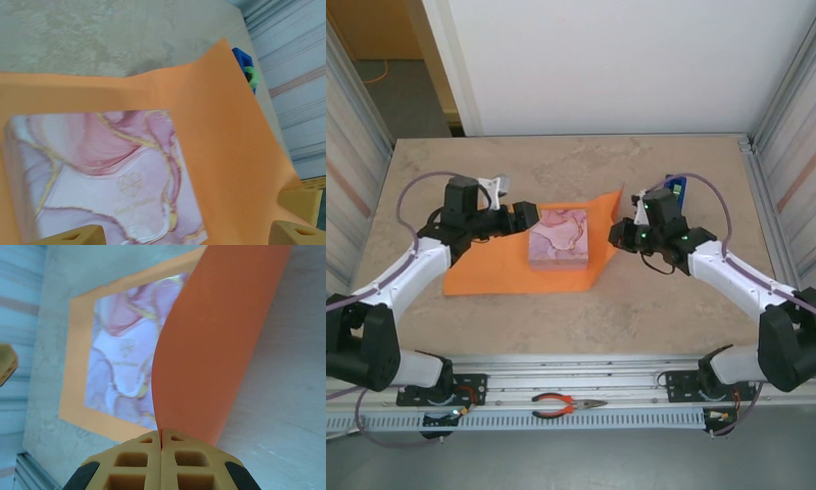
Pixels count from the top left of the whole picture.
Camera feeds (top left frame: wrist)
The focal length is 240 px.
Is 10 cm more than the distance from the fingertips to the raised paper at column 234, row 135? no
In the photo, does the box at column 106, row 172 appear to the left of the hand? yes
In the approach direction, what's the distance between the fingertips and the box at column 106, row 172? around 0.098 m
